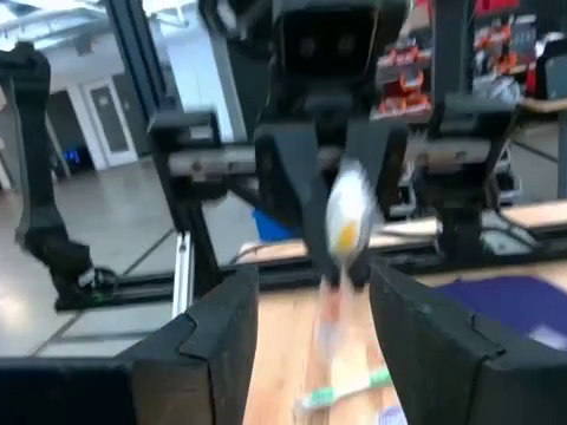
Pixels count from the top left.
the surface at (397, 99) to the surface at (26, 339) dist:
2.54 metres
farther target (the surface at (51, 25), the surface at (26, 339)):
The surface at (51, 25)
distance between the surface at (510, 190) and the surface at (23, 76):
2.15 metres
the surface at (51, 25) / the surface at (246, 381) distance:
5.83 metres
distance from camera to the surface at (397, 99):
1.99 metres
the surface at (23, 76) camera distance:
0.53 metres
